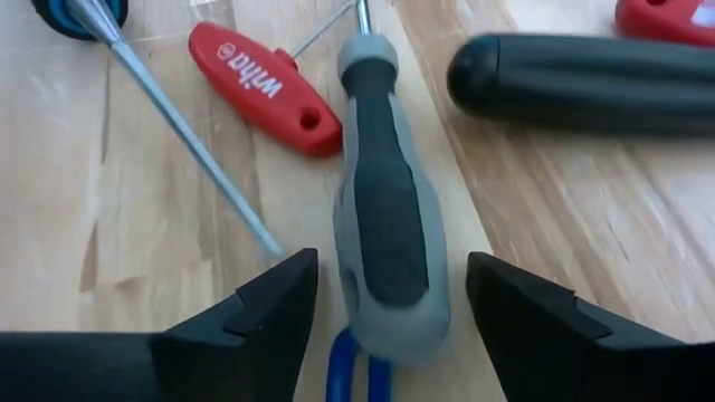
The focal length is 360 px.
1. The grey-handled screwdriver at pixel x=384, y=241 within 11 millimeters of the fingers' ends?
Nope
